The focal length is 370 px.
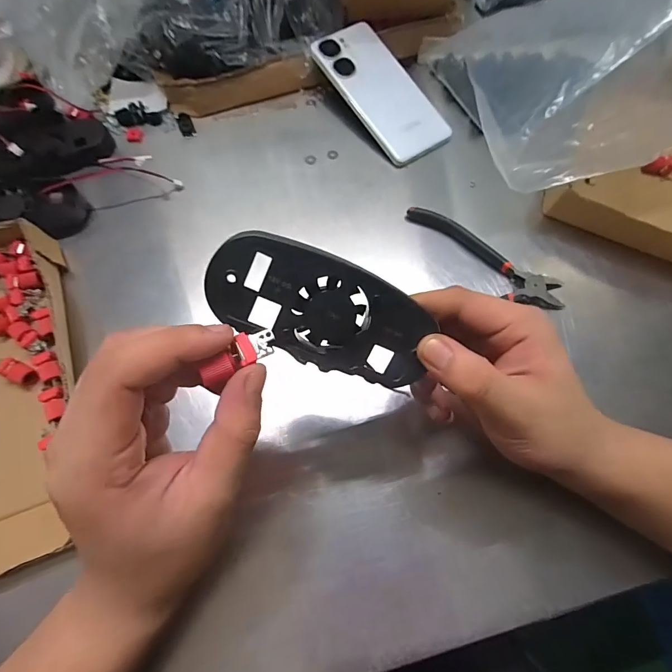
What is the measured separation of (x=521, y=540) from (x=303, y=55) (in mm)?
491

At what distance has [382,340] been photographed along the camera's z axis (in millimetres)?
181

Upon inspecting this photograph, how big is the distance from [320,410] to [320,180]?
0.880 feet

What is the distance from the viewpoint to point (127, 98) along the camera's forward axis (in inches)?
15.73

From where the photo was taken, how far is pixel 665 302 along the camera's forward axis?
0.317 m

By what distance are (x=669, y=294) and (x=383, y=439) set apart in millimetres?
274

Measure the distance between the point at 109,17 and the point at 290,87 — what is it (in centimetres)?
18.6

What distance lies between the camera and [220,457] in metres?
0.155

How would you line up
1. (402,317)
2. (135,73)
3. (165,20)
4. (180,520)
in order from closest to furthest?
(180,520), (402,317), (165,20), (135,73)

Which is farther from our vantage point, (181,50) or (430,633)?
(181,50)

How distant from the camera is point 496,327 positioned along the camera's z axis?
0.187 meters

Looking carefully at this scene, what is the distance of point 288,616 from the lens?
0.250 meters

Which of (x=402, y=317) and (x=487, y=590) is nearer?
(x=402, y=317)

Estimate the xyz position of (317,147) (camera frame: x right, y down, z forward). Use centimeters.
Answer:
(-2.0, -19.4, 38.1)

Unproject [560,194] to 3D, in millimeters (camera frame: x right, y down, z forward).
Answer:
(197, -124, 326)

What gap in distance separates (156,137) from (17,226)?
0.166 meters

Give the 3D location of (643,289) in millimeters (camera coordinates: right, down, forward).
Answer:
(264, -40, 320)

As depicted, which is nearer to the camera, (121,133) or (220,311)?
(220,311)

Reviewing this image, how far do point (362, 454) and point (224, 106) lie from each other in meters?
0.387

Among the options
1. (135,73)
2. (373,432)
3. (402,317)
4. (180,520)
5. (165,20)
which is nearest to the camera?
(180,520)

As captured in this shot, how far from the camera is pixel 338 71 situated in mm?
383

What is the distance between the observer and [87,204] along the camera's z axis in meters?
0.346

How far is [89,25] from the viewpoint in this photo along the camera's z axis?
369 mm
